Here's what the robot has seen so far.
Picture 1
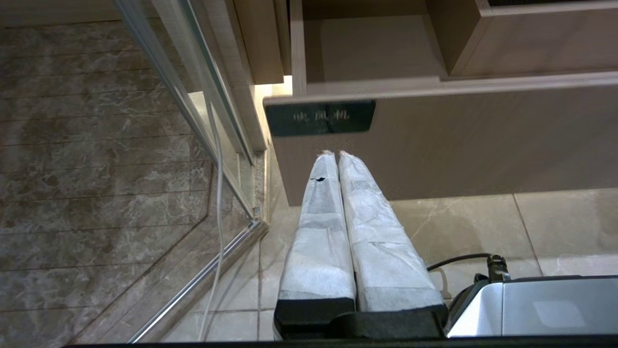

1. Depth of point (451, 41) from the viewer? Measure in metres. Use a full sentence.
The distance between the camera and point (451, 41) comes out to 0.490m.
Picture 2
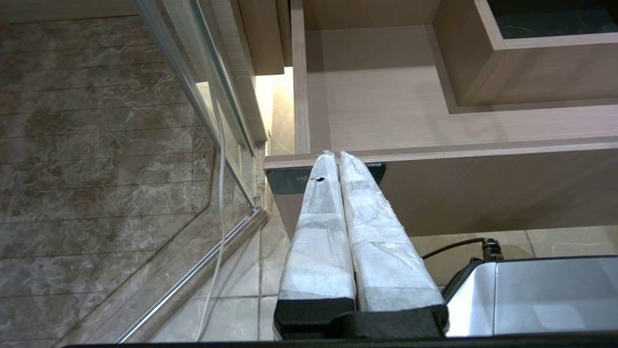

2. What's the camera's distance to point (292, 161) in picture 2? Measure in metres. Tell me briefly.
Point (292, 161) in picture 2 appears at a camera distance of 0.242m.
